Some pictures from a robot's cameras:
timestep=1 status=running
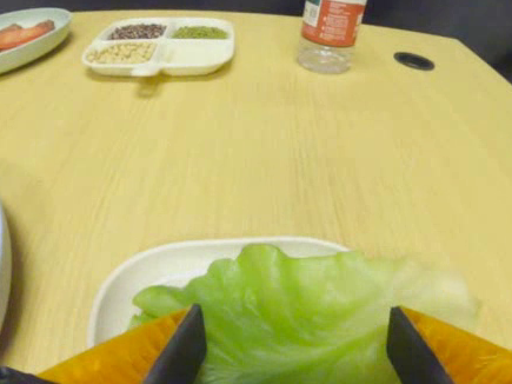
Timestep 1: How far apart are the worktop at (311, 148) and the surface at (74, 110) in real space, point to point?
approx. 214 mm
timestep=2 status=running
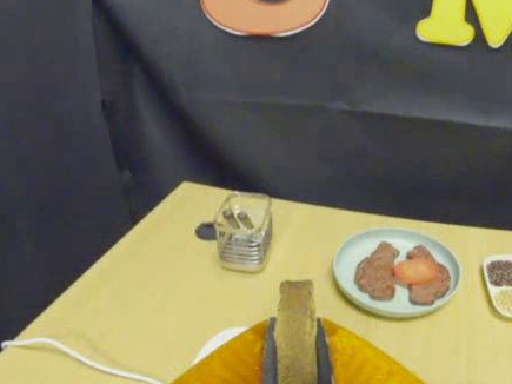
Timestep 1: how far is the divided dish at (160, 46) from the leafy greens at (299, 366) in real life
approx. 375 mm
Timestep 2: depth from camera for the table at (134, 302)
approx. 522 mm
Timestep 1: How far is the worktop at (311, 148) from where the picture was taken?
approx. 279 mm
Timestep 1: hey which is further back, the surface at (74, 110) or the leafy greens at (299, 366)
the surface at (74, 110)
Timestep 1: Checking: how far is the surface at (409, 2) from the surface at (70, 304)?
approx. 770 mm
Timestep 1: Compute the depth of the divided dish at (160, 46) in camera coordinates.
approx. 377 mm
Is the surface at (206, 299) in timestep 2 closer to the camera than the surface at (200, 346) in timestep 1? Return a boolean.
false
